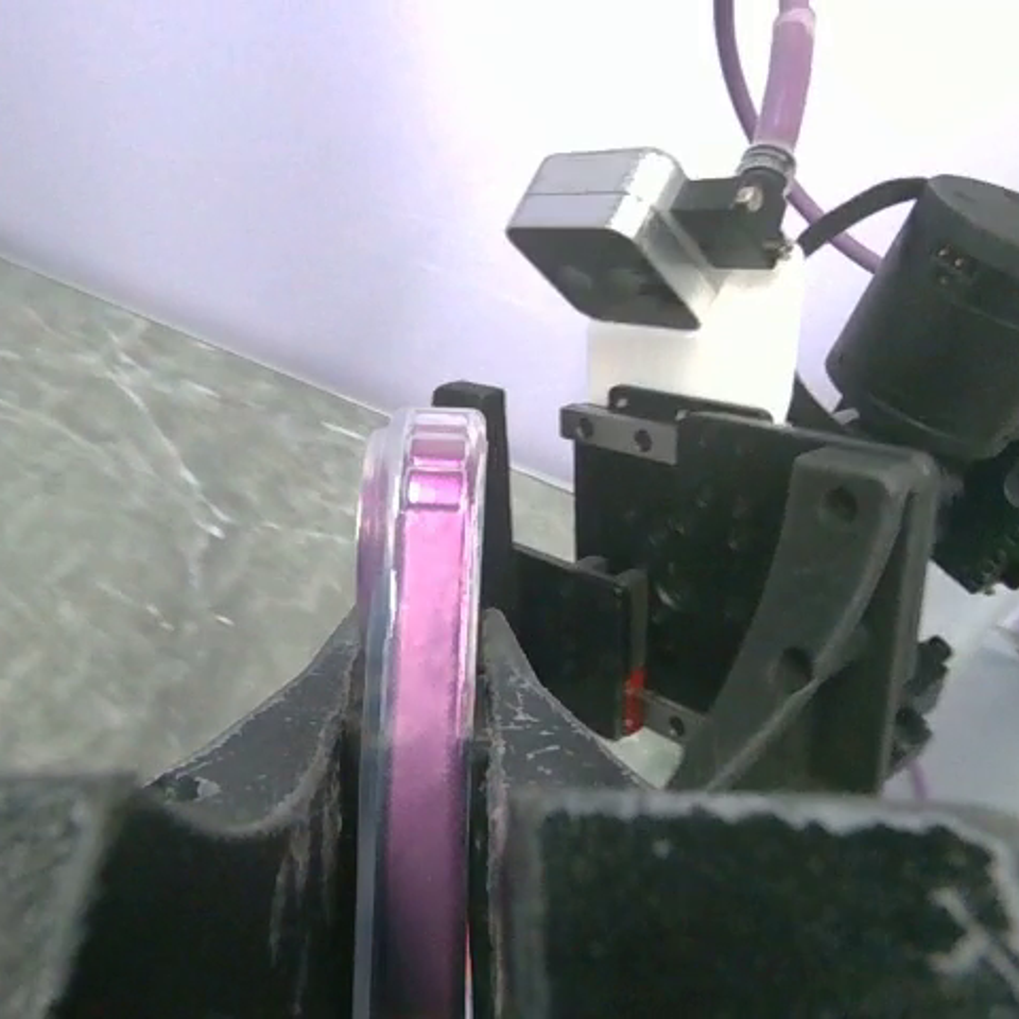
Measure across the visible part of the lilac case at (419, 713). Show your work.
Physical span ≈ 1.1 cm
Endpoints: (365, 712), (473, 715)
Apparent span = √((473 - 365)² + (715 - 712)²) = 108 px
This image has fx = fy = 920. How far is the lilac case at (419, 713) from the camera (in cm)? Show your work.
Distance from the camera = focal length × physical span / apparent span = 920 × 1.1 / 108 = 9.4 cm
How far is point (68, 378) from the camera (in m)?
0.655
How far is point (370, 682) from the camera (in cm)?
9.1
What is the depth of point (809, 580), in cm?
17.9
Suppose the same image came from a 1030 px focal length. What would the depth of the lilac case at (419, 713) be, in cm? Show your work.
Distance from the camera = focal length × physical span / apparent span = 1030 × 1.1 / 108 = 10.5 cm
